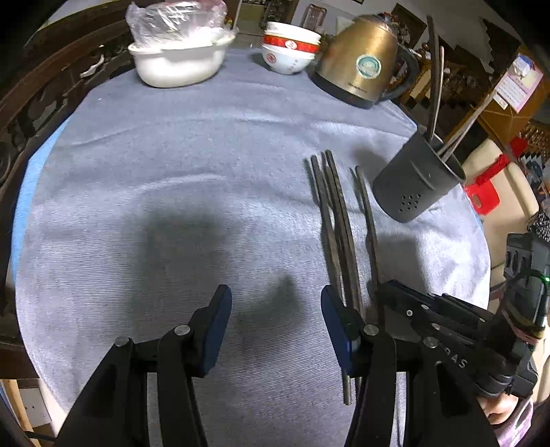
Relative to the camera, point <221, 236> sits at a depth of 0.178 metres.
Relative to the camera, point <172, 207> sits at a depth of 0.176 metres.
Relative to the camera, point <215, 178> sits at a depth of 0.201 metres.
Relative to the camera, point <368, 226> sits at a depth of 0.227 metres.
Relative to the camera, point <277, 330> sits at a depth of 0.157 metres.
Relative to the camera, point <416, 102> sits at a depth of 2.115 metres.
